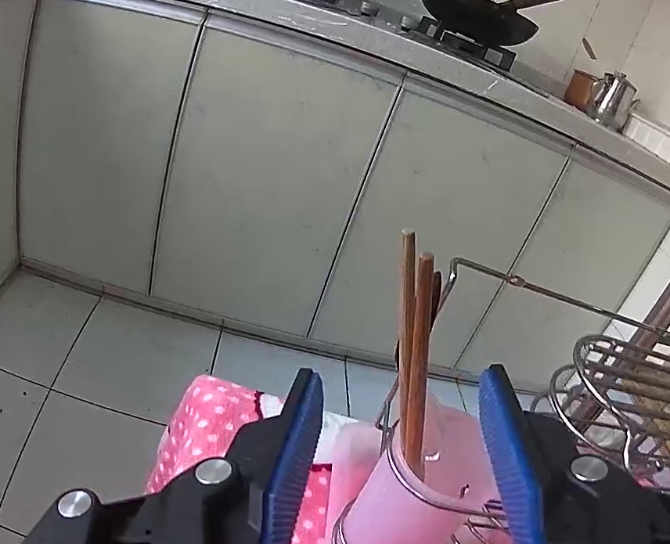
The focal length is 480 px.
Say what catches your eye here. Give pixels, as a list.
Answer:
- wire dish rack (642,394)

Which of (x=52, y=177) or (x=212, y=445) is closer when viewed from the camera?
(x=212, y=445)

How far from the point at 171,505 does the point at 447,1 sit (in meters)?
1.128

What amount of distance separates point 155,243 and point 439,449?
0.924 m

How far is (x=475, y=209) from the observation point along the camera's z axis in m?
0.982

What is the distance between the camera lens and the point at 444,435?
0.783ft

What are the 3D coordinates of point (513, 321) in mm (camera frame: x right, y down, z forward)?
(445, 127, 1152)

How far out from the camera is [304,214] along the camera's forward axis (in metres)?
0.990

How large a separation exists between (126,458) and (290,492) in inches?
34.10

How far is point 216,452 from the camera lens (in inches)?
13.69

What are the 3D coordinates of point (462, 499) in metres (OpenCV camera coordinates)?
(0.057, 0.109, 0.205)

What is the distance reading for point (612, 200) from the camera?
0.963 meters

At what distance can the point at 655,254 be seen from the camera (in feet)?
3.407

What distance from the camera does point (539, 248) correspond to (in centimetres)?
103.2

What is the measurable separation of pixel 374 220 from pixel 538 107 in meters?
0.410

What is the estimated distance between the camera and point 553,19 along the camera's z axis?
1.228m

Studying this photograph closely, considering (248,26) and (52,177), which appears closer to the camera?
(248,26)

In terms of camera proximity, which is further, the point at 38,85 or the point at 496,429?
the point at 38,85
